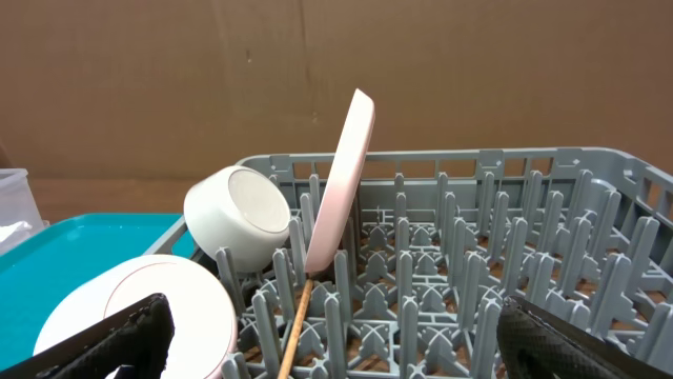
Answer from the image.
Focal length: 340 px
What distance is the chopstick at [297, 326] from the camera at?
roughly 294 mm
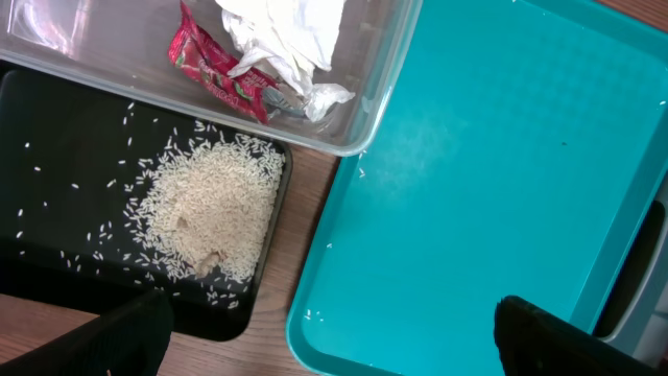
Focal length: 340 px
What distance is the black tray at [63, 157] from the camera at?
roughly 299 mm
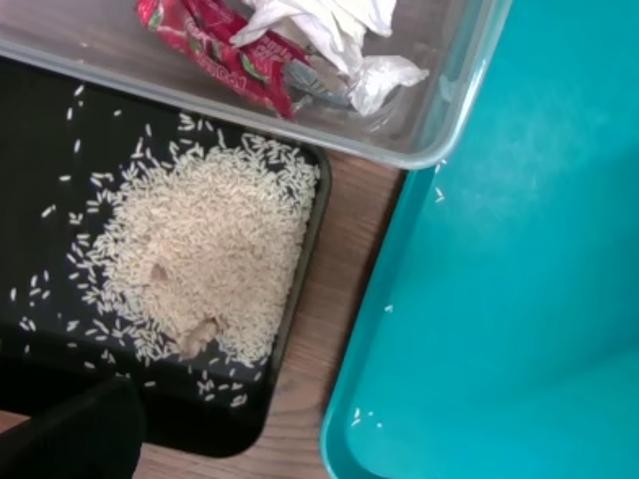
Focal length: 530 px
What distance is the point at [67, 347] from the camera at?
roughly 346 mm
